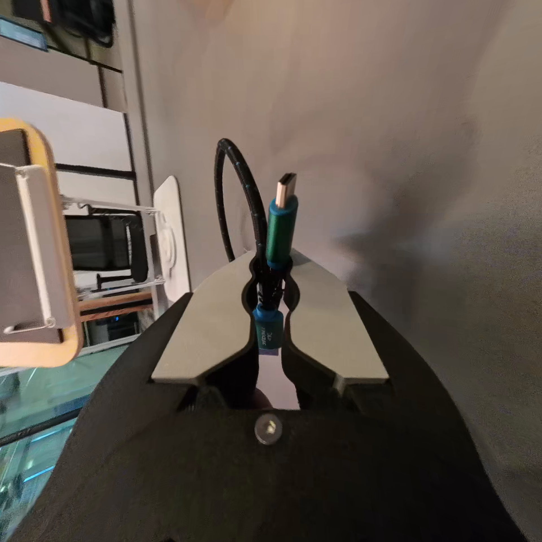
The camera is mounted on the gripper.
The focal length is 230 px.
How far would I have to move to get from the spot at pixel <10, 118> to the spot at pixel <506, 271> in a straight line, in millimetres? 507mm
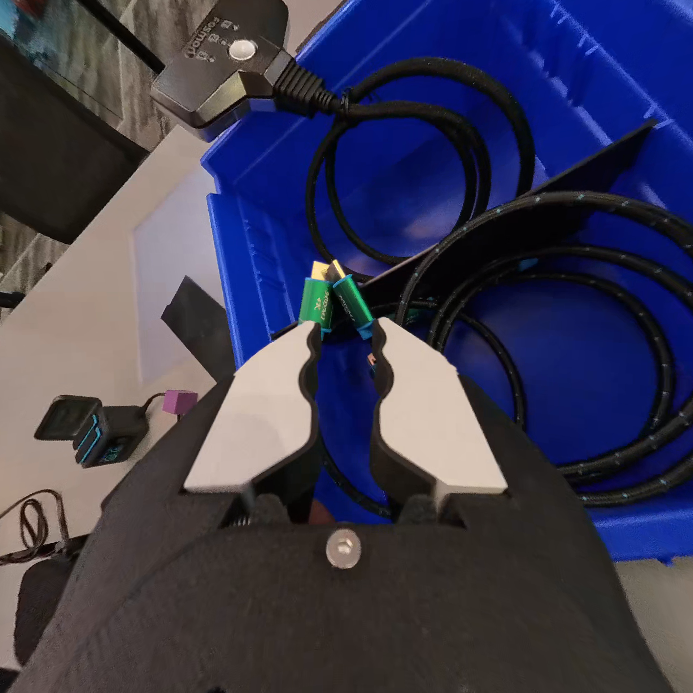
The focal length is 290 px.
How far would I have to move to get from the spot at pixel <127, 201> to the spot at pixel <553, 471> in a straight line, in millimetres? 700mm
